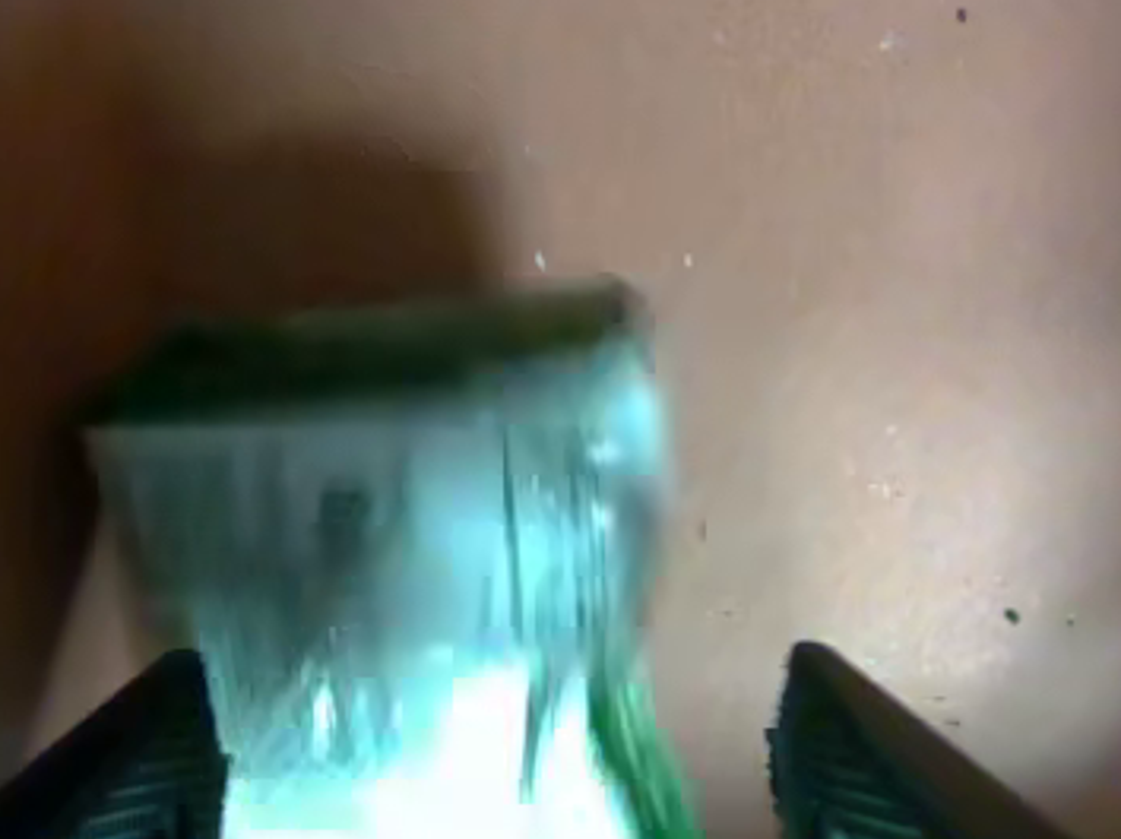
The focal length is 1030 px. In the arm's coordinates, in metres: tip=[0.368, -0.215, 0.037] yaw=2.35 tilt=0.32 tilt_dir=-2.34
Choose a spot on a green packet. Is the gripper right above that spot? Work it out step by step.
Green packet: at (394, 527)
Where the gripper would land: (497, 656)
Gap right in the picture ≈ -0.010 m
Gap up in the picture ≈ 0.014 m
Picture right, in the arm's axes = (cos(yaw), sin(yaw)) = (cos(2.35), sin(2.35)) = (-0.703, 0.711)
Picture up, in the arm's axes = (-sin(yaw), cos(yaw)) = (-0.711, -0.703)
Move = gap right * picture right + gap up * picture up = -0.010 * (-0.703, 0.711) + 0.014 * (-0.711, -0.703) = (-0.003, -0.017) m
Target = tip + move = (0.368, -0.215) + (-0.003, -0.017) = (0.365, -0.232) m
Distance to move = sqrt((-0.003)^2 + (-0.017)^2) = 0.017 m
Lined up (within 0.02 m)? 0.017 < 0.02, so yes
